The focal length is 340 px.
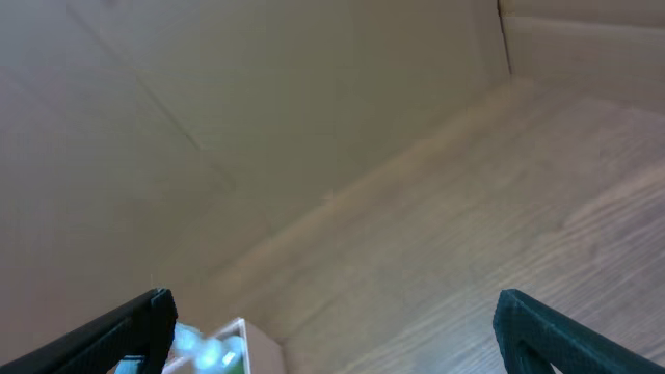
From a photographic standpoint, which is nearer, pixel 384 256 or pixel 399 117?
pixel 384 256

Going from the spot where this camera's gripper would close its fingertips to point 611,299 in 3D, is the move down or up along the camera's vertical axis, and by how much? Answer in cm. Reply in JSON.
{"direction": "down", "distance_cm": 9.8}

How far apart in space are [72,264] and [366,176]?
0.641 metres

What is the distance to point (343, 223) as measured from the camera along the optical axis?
0.708m

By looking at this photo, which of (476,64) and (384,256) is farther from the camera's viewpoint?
(476,64)

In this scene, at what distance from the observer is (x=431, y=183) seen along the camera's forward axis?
663mm

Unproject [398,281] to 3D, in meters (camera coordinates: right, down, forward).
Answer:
(0.111, 0.154, 0.545)

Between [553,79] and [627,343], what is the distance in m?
0.529

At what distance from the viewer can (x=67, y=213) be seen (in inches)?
24.57

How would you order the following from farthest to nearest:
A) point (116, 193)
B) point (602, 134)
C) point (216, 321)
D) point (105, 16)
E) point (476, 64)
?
point (476, 64)
point (216, 321)
point (116, 193)
point (602, 134)
point (105, 16)

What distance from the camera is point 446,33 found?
68.8 cm

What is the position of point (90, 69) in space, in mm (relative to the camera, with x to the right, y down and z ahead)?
(-378, -185, 529)

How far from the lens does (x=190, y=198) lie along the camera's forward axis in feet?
2.261

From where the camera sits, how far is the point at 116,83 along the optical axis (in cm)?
55.0

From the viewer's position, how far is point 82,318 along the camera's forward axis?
0.744 meters

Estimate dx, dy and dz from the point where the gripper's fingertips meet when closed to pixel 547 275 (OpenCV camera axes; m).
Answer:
(0.286, 0.084, 0.345)

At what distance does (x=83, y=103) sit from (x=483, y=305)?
2.256 feet

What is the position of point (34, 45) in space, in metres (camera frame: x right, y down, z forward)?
(-0.435, -0.207, 0.494)

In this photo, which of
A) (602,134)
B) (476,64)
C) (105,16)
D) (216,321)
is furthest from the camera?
(476,64)

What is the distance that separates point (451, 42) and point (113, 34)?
2.035 ft

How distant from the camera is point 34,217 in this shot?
60.9cm

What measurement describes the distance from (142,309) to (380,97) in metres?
0.684

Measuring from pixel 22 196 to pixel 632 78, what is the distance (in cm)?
105.3

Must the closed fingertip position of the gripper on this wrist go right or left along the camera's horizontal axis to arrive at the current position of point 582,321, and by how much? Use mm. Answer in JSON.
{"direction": "right", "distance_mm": 293}

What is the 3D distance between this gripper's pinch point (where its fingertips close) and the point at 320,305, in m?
0.524

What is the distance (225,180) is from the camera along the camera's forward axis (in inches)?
27.32

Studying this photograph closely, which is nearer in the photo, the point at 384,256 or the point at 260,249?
the point at 384,256
